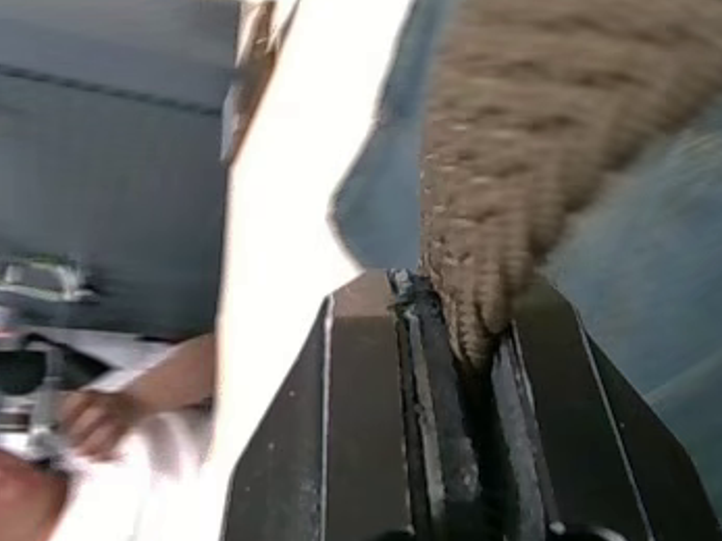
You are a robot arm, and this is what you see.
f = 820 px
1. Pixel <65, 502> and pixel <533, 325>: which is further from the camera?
pixel <65, 502>
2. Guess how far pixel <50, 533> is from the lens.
1062 mm
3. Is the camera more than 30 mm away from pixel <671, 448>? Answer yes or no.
yes
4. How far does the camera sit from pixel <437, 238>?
76 mm
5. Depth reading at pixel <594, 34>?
64 mm
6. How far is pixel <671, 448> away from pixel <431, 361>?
21 mm
